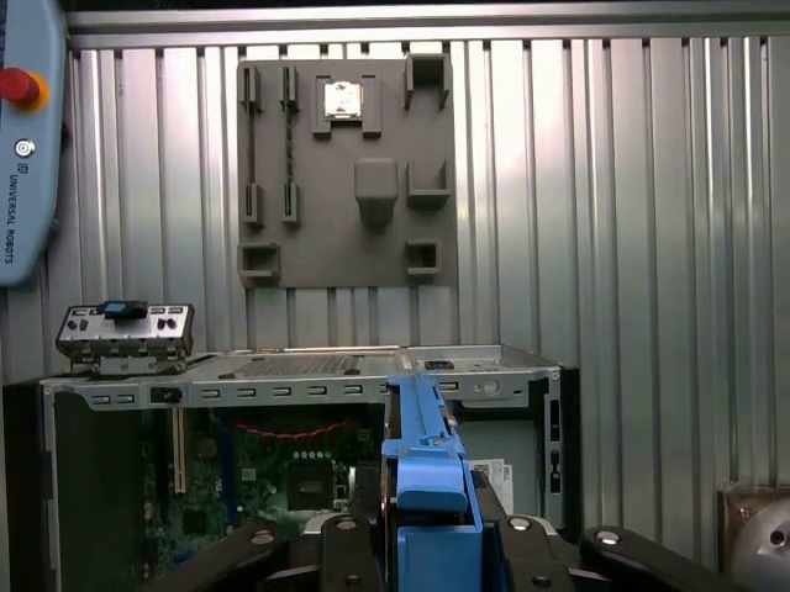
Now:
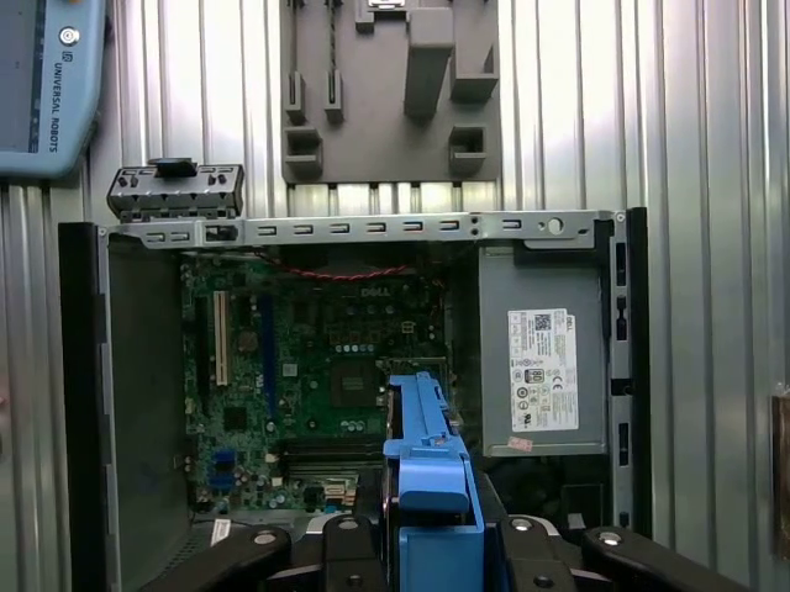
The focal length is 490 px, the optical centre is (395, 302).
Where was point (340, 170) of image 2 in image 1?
[297, 277]
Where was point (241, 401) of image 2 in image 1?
[200, 505]
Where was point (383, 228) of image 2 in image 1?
[324, 391]
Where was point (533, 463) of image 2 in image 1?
hidden
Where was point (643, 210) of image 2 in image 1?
[576, 370]
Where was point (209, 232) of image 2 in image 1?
[153, 394]
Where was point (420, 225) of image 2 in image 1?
[360, 388]
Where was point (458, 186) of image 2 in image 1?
[415, 290]
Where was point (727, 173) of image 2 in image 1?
[675, 276]
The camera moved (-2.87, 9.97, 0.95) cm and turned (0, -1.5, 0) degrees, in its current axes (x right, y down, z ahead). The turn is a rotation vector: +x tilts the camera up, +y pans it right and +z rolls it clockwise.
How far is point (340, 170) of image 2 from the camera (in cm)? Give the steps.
Match in image 1: (297, 277)
Lens distortion: small
Corrected for the turn = (297, 277) rotated by (0, 1.5, 0) degrees = (310, 277)
Disparity in y = 277 − 170 = 107 px
Pixels from centre = 277 − 302 = -25 px
Depth = (focal length × move down − pixels from centre × move ahead) ÷ disparity = (490 × 9.97 − (-25) × 0.95) ÷ 107 = (4885.3 − (-23.75)) ÷ 107 = 4909.05 ÷ 107 = 45.9 cm
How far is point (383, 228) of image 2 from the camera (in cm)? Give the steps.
Match in image 1: (324, 391)
Lens distortion: small
Corrected for the turn = (324, 391) rotated by (0, 1.5, 0) degrees = (337, 391)
Disparity in y = 391 − 228 = 163 px
Pixels from centre = 391 − 302 = 89 px
Depth = (focal length × move down − pixels from centre × move ahead) ÷ disparity = (490 × 9.97 − 89 × 0.95) ÷ 163 = (4885.3 − 84.55) ÷ 163 = 4800.75 ÷ 163 = 29.5 cm
